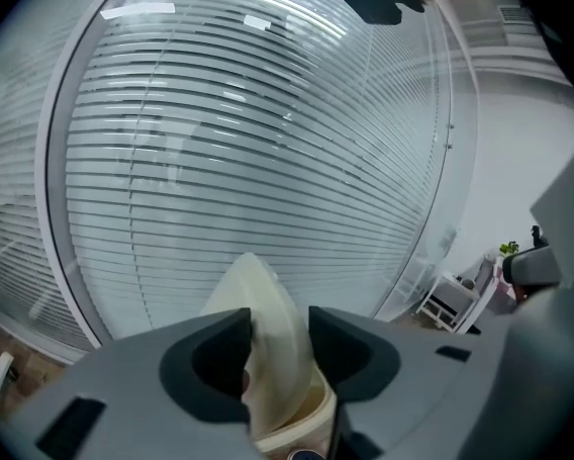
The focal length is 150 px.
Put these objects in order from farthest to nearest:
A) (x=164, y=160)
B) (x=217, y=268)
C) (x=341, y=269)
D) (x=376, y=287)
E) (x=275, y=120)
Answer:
1. (x=376, y=287)
2. (x=341, y=269)
3. (x=217, y=268)
4. (x=275, y=120)
5. (x=164, y=160)

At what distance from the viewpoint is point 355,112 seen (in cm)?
23.1

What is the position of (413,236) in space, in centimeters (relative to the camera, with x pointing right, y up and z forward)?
(51.7, -2.0, 52.6)

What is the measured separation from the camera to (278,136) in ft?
0.668

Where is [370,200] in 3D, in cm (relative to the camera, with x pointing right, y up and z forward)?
(19.6, 7.0, 33.5)

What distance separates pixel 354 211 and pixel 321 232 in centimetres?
9.2

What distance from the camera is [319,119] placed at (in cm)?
21.6

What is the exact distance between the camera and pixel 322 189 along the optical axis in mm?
269

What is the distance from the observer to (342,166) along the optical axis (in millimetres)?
269

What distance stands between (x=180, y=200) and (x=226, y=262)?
0.121m

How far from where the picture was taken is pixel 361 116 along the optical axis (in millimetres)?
239

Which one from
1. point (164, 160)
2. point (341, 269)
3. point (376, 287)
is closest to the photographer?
point (164, 160)

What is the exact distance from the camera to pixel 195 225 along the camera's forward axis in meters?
0.201

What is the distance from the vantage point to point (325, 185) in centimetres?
26.9

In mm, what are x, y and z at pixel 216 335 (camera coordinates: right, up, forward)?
(-32, -48, 57)

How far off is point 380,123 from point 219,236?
0.383 meters

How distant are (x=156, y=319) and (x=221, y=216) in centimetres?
26.1

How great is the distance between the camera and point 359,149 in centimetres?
26.8

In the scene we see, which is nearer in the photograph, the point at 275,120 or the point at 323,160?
the point at 275,120

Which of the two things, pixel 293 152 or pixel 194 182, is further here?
pixel 293 152

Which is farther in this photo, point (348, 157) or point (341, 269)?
point (341, 269)

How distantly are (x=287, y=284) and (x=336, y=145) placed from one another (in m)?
0.288

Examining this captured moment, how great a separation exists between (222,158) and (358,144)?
0.246m
